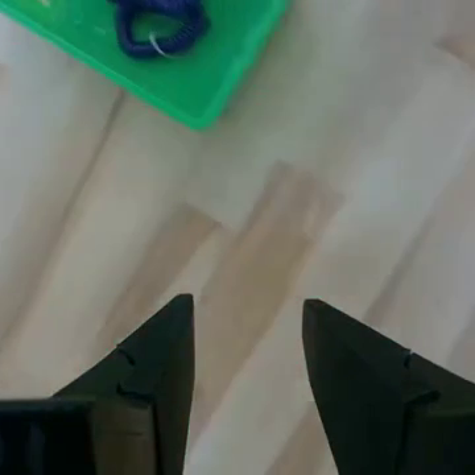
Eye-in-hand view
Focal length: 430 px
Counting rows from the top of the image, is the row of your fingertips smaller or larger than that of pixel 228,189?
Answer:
larger
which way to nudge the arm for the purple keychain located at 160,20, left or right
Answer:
left
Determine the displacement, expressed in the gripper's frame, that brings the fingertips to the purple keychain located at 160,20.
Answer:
4.4 cm to the left / 9.3 cm up / 19.2 cm forward
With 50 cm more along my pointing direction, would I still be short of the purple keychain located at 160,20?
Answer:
no
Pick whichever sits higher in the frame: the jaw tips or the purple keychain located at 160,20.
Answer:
the purple keychain located at 160,20
